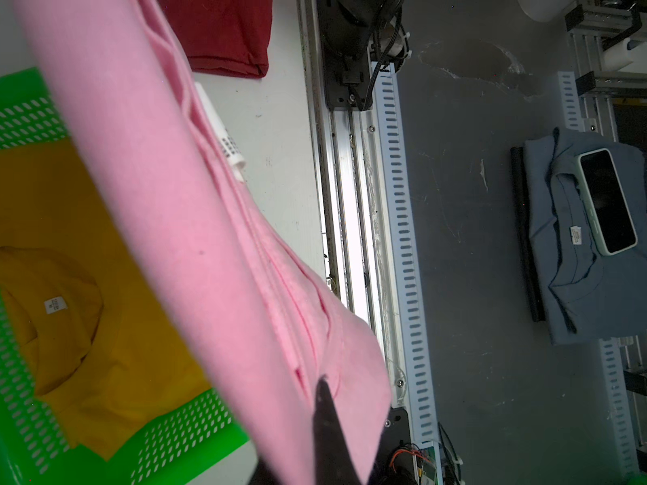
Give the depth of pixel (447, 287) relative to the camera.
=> About 440 mm.
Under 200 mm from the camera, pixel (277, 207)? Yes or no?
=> No.
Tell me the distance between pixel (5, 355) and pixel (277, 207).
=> About 303 mm.
